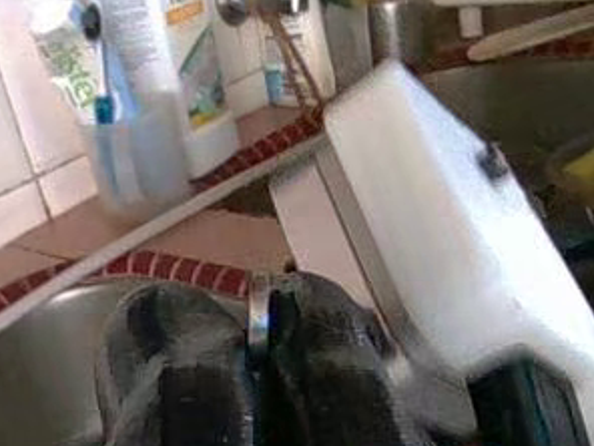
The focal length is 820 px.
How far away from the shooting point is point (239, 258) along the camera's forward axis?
512mm

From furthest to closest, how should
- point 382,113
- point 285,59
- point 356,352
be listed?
point 285,59, point 382,113, point 356,352

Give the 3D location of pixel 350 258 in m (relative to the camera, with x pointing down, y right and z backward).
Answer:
(0.006, 0.008, -0.133)

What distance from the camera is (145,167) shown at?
0.557 metres

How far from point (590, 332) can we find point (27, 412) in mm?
450

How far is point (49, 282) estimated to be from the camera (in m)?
0.517

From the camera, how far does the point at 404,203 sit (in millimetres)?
123

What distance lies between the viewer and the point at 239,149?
69.2 centimetres

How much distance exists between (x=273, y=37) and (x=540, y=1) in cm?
27.6

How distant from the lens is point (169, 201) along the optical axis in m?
0.578

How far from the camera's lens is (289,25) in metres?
0.746

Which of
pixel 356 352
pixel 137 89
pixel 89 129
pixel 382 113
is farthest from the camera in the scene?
pixel 137 89

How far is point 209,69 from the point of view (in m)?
0.644

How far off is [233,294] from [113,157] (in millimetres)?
142

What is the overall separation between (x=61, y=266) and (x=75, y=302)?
35mm

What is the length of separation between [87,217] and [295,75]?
251mm

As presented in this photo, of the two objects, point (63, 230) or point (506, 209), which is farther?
point (63, 230)

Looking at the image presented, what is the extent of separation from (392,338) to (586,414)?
35 mm

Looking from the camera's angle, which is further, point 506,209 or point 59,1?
point 59,1

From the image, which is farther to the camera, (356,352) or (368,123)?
(368,123)

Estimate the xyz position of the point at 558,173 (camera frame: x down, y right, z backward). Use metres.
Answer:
(-0.038, 0.209, -0.691)

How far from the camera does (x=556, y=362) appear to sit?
127mm

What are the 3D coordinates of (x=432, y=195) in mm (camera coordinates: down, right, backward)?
(-4, 19, -121)
